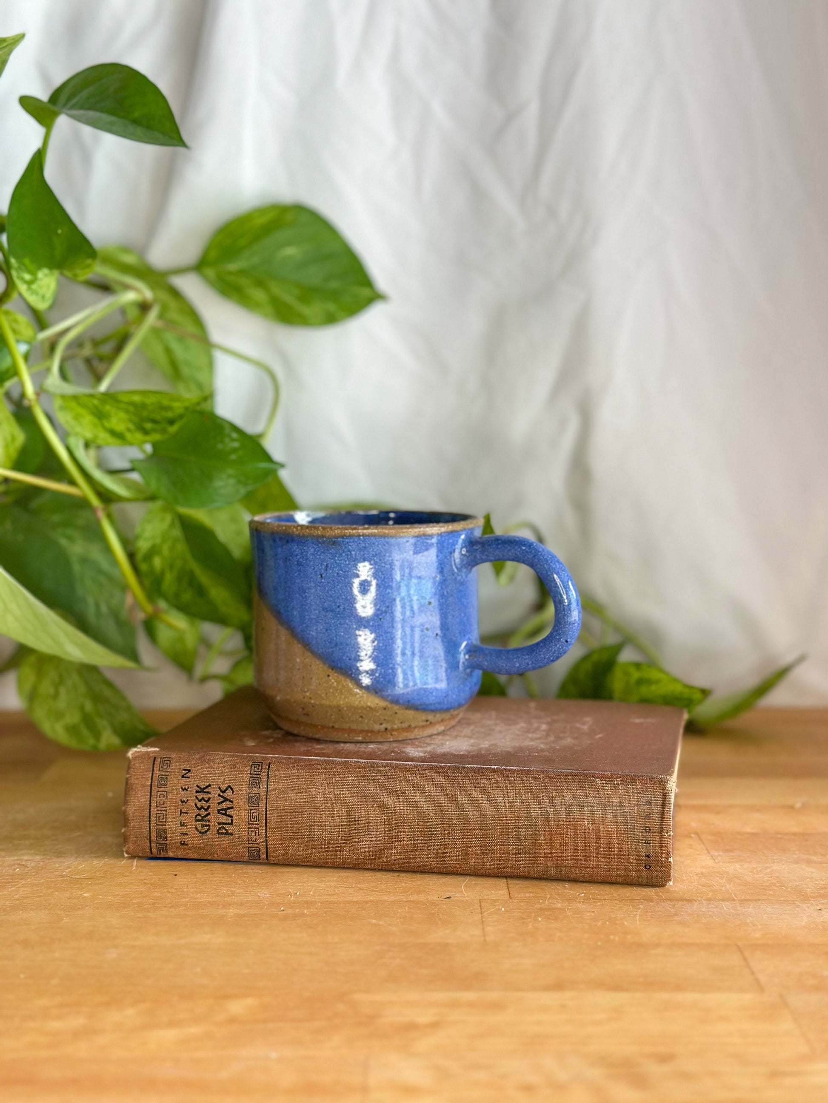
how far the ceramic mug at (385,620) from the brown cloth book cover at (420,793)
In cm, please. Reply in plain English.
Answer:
Around 6.8 cm.
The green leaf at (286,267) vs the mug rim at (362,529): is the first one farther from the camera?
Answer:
yes
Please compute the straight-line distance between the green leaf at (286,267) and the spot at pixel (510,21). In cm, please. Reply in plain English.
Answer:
16.0 cm
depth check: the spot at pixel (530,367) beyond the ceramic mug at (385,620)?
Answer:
yes
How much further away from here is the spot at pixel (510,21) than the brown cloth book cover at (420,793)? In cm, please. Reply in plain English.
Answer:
by 17.9 cm
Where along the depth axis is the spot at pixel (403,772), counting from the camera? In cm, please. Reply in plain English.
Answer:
Somewhere near 56.0 cm.
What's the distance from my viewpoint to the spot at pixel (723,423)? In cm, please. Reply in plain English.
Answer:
Roughly 75.5 cm.
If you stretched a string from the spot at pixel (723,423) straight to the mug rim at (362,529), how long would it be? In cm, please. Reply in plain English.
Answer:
Close to 25.4 cm.
